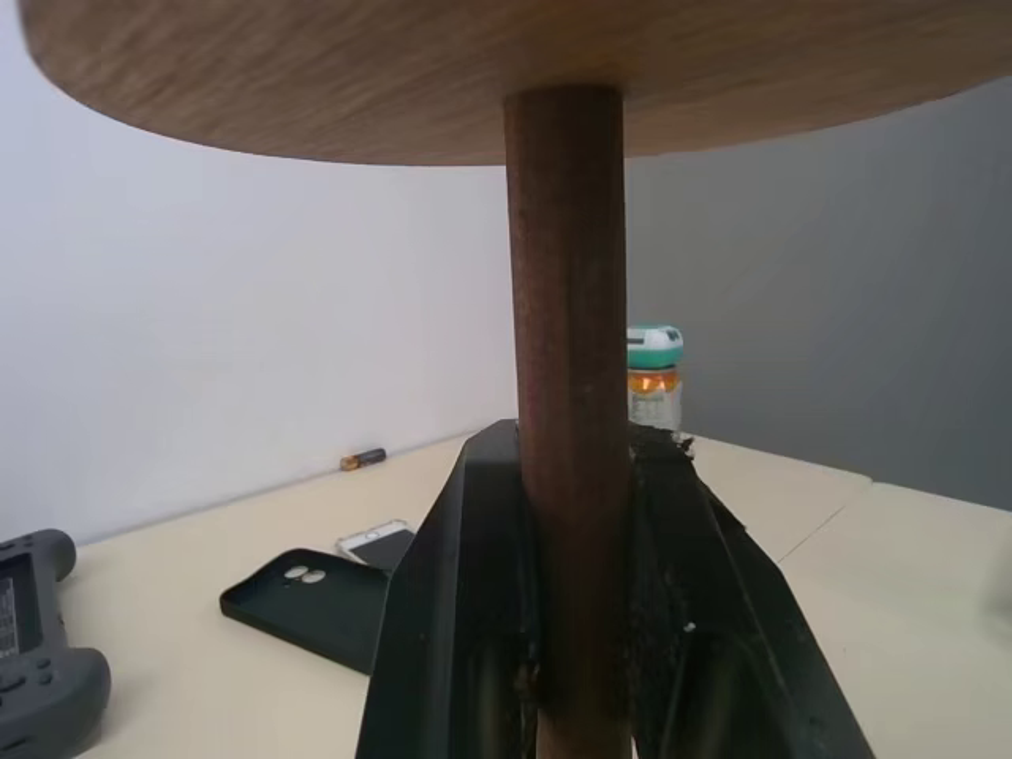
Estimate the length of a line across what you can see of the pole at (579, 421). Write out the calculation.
True size ≈ 1.2 cm
Endpoints: (519, 423), (626, 421)
Size in pixels = sqrt((626 - 519)^2 + (423 - 421)^2) = 107 px
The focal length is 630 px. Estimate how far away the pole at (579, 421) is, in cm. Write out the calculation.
Distance from the camera = focal length * true size / size in pixels = 630 * 1.2 / 107 = 7.1 cm
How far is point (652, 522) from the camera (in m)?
0.066
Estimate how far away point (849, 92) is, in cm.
7.6
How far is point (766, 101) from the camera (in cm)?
7.7
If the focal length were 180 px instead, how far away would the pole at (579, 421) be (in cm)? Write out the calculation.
Distance from the camera = focal length * true size / size in pixels = 180 * 1.2 / 107 = 2.0 cm
